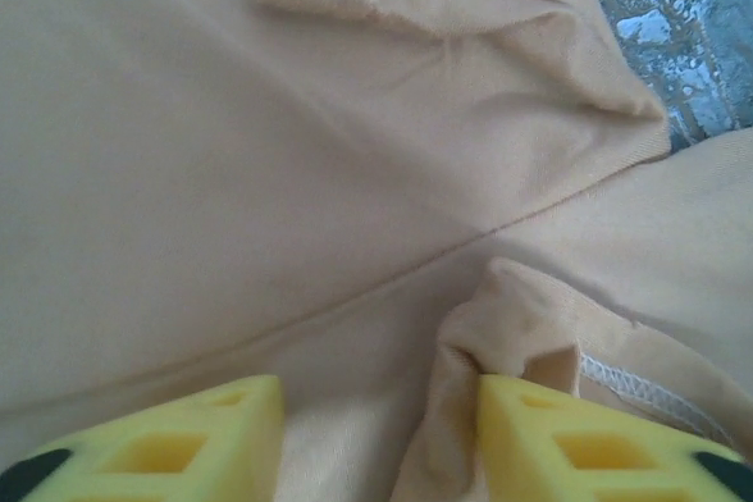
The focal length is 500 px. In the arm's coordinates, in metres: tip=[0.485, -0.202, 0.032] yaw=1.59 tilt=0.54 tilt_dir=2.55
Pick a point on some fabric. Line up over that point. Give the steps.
Fabric: pixel (338, 150)
Spot straight below the gripper: (363, 385)
Gap right in the image ≈ -0.005 m
Gap up in the image ≈ 0.047 m
Image right, in the arm's axes = (cos(yaw), sin(yaw)) = (cos(1.59), sin(1.59)) = (-0.019, 1.000)
Image up, in the arm's axes = (-sin(yaw), cos(yaw)) = (-1.000, -0.019)
Move = gap right × image right + gap up × image up = -0.005 × (-0.019, 1.000) + 0.047 × (-1.000, -0.019) = (-0.047, -0.006) m
Target = tip + move = (0.485, -0.202) + (-0.047, -0.006) = (0.438, -0.208) m
Distance to move = √((-0.047)² + (-0.006)²) = 0.047 m
Lined up before the move (within 0.02 m)? 0.047 ≥ 0.02, so no
